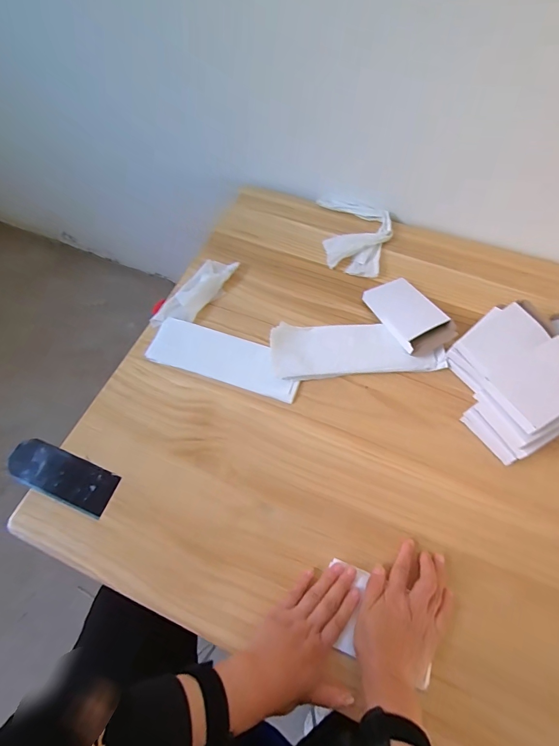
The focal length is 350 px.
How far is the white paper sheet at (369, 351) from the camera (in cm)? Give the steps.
Endpoints: (270, 352), (445, 354)
Physical size: about 28.4 cm
Size in pixels = sqrt((445 - 270)^2 + (354 - 352)^2) = 175 px
Distance from the camera = focal length * physical size / size in pixels = 350 * 28.4 / 175 = 56.8 cm
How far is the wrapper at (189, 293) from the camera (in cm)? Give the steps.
Endpoints: (150, 323), (239, 263)
Physical size: about 19.1 cm
Size in pixels = sqrt((239 - 150)^2 + (323 - 263)^2) = 107 px
Distance from the camera = focal length * physical size / size in pixels = 350 * 19.1 / 107 = 62.5 cm
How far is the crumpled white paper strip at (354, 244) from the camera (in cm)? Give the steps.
Endpoints: (354, 201), (354, 275)
Physical size: about 14.7 cm
Size in pixels = 275 - 201 = 74 px
Distance from the camera = focal length * physical size / size in pixels = 350 * 14.7 / 74 = 69.5 cm
